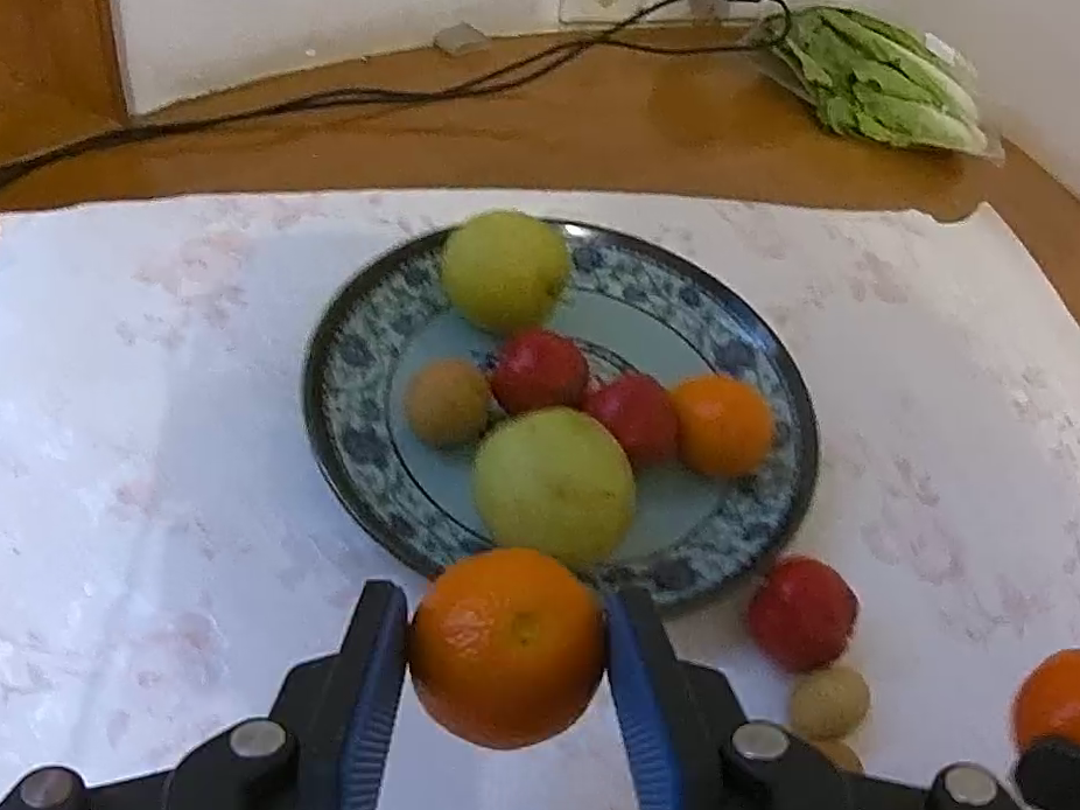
> Determine the physical width of the orange at pixel [506, 646]. Roughly is fine.
Approximately 3 cm.
> how far away is the blue-patterned plate from the camera in this shot
Roughly is fine.
Approximately 28 cm.
> farther from camera: the red fruit at pixel [805, 614] or the orange at pixel [506, 646]?
The red fruit.
